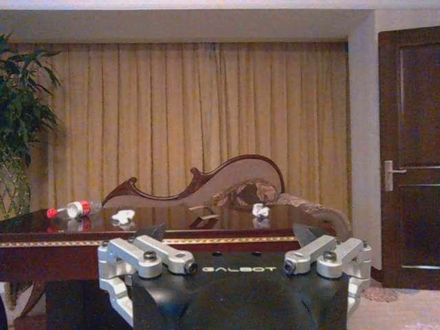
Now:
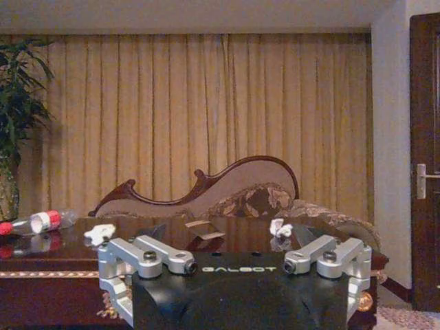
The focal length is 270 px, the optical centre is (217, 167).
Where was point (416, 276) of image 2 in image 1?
[385, 259]
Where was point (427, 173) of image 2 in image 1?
[393, 169]
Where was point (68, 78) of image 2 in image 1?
[71, 84]
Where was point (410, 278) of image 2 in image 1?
[380, 260]
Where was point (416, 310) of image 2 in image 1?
[385, 287]
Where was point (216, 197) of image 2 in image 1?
[210, 192]
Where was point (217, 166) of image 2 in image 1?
[211, 164]
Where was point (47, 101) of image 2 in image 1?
[53, 106]
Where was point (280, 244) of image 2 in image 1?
[260, 222]
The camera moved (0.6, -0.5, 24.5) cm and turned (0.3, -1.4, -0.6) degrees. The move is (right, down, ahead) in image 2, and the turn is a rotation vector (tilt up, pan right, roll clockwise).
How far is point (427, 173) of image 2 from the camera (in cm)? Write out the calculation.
Match in image 1: (393, 169)
Lens distortion: small
Without the rotation = (393, 169) rotated by (-0.3, 1.4, 0.6) degrees = (403, 172)
Shift in x = 403 - 427 = -24 px
Pixels from centre = 403 - 217 = 186 px
Depth = (focal length · move right - pixels from centre · move ahead) / shift = (270 · 0.6 - 186 · 24.5) / (-24) = (162 - 4557) / (-24) = -4395 / (-24) = 183.1 cm
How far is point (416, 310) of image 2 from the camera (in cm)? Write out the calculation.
Match in image 1: (385, 287)
Lens distortion: small
Without the rotation = (385, 287) rotated by (-0.3, 1.4, 0.6) degrees = (393, 292)
Shift in x = 393 - 416 = -23 px
Pixels from centre = 393 - 217 = 176 px
Depth = (focal length · move right - pixels from centre · move ahead) / shift = (270 · 0.6 - 176 · 24.5) / (-23) = (162 - 4312) / (-23) = -4150 / (-23) = 180.4 cm
